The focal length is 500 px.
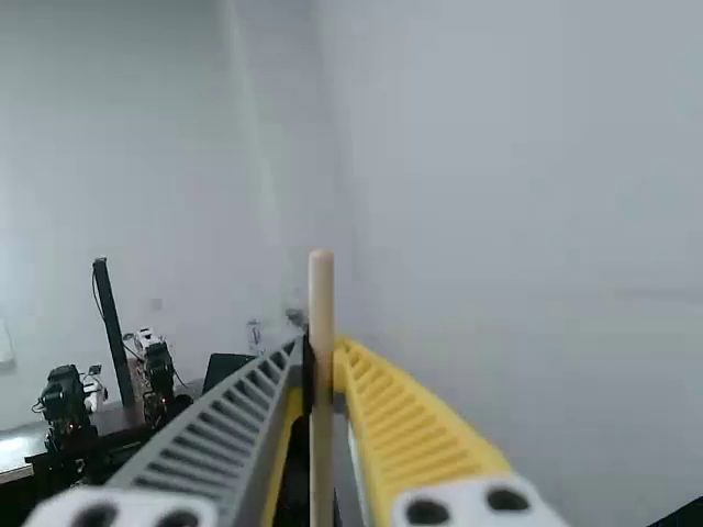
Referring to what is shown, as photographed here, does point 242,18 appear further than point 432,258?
Yes

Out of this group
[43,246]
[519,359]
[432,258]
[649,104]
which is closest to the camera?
[649,104]

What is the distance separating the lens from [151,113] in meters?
1.711

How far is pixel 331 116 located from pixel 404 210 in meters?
0.515

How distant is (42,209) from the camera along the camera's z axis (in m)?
1.621

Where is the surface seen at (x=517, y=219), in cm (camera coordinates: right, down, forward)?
(35.3, -7.6, 98.8)

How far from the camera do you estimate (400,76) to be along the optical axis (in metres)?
1.279

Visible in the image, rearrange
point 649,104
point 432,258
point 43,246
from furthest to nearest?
point 43,246
point 432,258
point 649,104

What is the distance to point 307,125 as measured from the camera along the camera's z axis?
5.641 ft

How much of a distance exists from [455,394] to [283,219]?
0.844 meters

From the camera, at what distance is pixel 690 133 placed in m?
0.693

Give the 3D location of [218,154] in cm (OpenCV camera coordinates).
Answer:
(-43.1, -36.7, 177.4)

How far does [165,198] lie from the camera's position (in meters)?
1.726

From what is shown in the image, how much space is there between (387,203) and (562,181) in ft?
1.962

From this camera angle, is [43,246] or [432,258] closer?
[432,258]

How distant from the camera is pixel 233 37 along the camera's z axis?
1736mm

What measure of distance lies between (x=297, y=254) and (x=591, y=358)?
1092 millimetres

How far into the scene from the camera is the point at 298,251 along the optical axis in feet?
5.825

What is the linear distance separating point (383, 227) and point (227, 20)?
94.9 cm

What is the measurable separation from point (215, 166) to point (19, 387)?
3.167 feet

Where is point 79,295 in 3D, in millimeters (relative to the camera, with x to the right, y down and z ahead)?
(-855, 126, 1650)

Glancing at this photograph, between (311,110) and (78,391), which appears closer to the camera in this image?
(78,391)

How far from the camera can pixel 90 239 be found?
5.451ft
